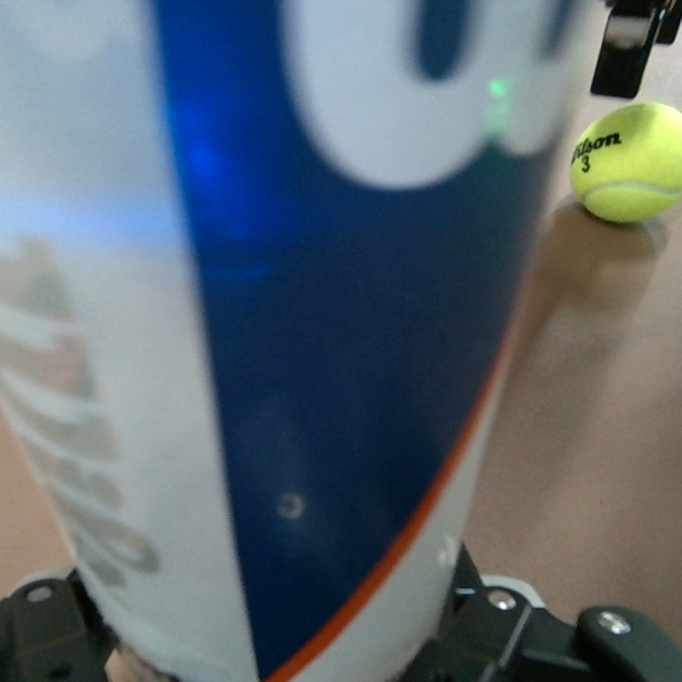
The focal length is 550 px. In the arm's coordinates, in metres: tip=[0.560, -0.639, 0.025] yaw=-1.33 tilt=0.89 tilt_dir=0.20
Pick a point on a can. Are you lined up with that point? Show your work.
Can: pixel (228, 230)
Spot straight below the gripper: (288, 555)
Error right in the picture ≈ -0.012 m
Error up in the picture ≈ 0.022 m
Picture right, in the arm's axes = (cos(yaw), sin(yaw)) = (cos(-1.33), sin(-1.33)) = (0.238, -0.971)
Picture up, in the arm's axes = (-sin(yaw), cos(yaw)) = (0.971, 0.238)
Move = error right · picture right + error up · picture up = -0.012 · (0.238, -0.971) + 0.022 · (0.971, 0.238) = (0.019, 0.017) m
Goal = tip + move = (0.560, -0.639) + (0.019, 0.017) = (0.579, -0.622) m
Length of the move = √(0.019² + 0.017²) = 0.025 m
Lined up (within 0.02 m)? 0.025 ≥ 0.02, so no
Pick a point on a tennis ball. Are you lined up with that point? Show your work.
Tennis ball: pixel (635, 159)
Spot straight below the gripper: (288, 555)
Error right in the picture ≈ 0.183 m
Error up in the picture ≈ 0.209 m
Picture right, in the arm's axes = (cos(yaw), sin(yaw)) = (cos(-1.33), sin(-1.33)) = (0.238, -0.971)
Picture up, in the arm's axes = (-sin(yaw), cos(yaw)) = (0.971, 0.238)
Move = error right · picture right + error up · picture up = 0.183 · (0.238, -0.971) + 0.209 · (0.971, 0.238) = (0.246, -0.128) m
Goal = tip + move = (0.560, -0.639) + (0.246, -0.128) = (0.806, -0.767) m
Length of the move = √(0.246² + (-0.128)²) = 0.277 m
Lined up (within 0.02 m)? 0.277 ≥ 0.02, so no
